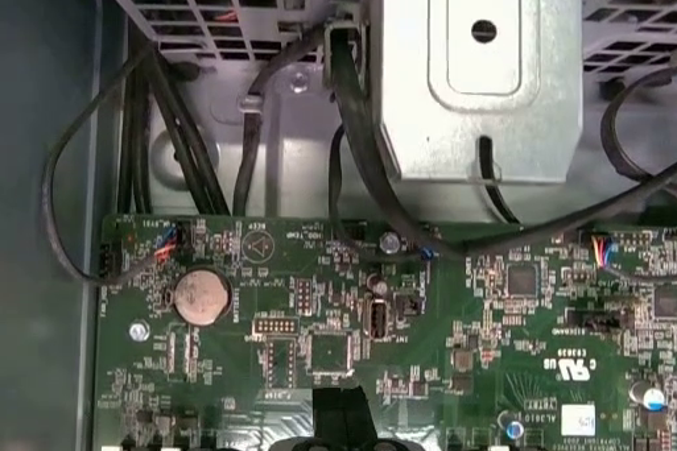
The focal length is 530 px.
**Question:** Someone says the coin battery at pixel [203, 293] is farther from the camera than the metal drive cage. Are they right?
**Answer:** yes

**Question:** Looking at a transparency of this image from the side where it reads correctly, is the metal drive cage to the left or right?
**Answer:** right

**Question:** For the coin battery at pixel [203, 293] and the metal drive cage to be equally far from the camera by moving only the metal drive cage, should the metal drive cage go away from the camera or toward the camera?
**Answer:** away from the camera

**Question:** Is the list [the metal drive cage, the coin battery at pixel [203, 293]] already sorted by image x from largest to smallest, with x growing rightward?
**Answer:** yes

